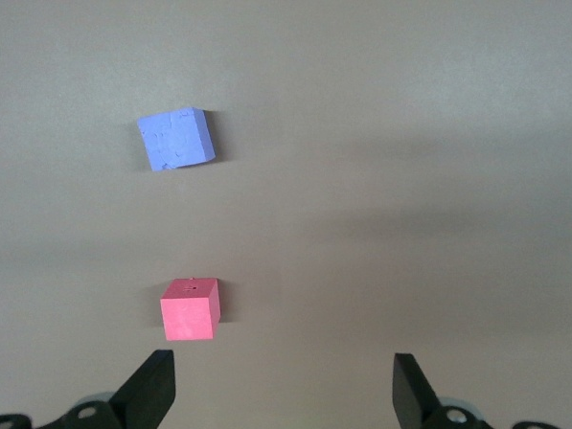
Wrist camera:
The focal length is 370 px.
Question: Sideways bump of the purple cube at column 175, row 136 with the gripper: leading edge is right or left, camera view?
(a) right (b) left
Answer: (b)

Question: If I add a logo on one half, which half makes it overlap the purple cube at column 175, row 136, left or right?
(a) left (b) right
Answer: (a)

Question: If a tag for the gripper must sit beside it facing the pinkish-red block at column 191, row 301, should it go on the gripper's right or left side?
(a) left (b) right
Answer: (a)

